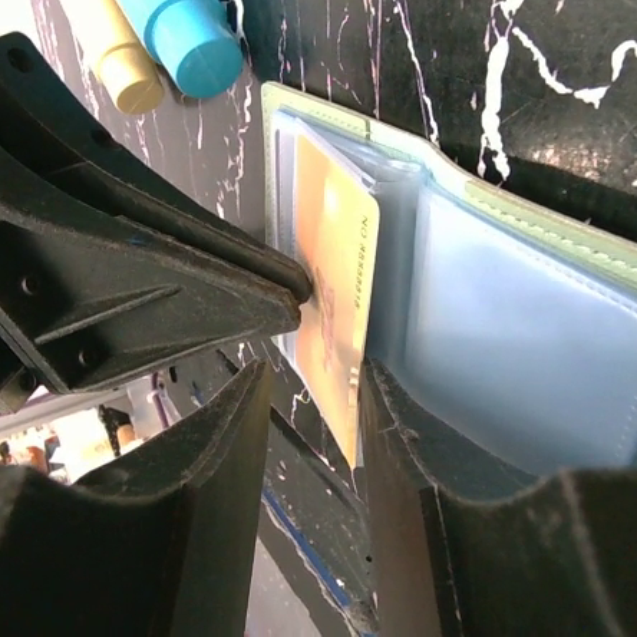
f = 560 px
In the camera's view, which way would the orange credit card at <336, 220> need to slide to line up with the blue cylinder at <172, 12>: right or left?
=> left
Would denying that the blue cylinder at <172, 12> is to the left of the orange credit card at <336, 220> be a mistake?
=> yes
